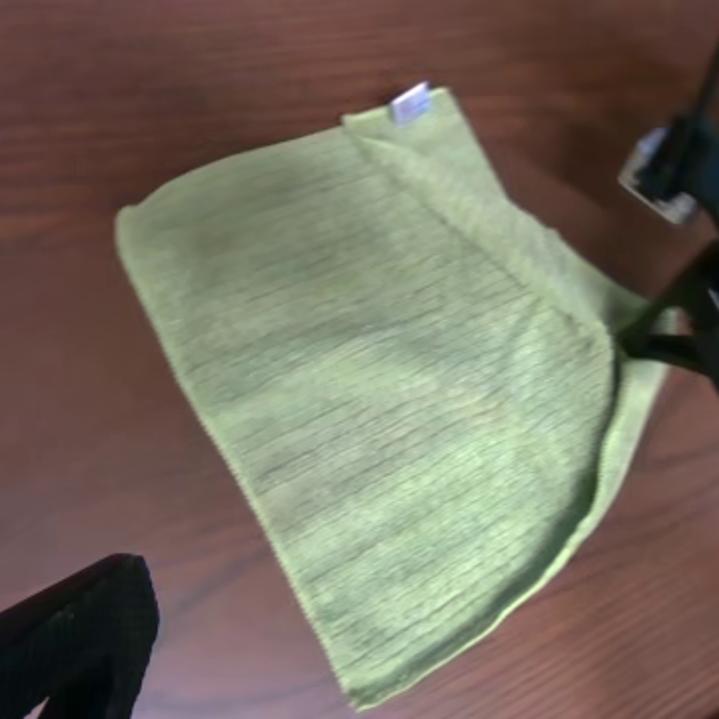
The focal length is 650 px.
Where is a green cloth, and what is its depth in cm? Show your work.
Position in the image: (386, 320)
Opposite edges: (301, 139), (541, 586)
Span in the image = sqrt((541 - 301)**2 + (586 - 139)**2) = 507 px
Physical span ~ 28.9 cm
Distance = focal length * physical span / span in the image = 650 * 28.9 / 507 = 37.1 cm
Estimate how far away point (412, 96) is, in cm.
40.1
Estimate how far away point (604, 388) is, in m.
0.406
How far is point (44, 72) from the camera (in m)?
0.339
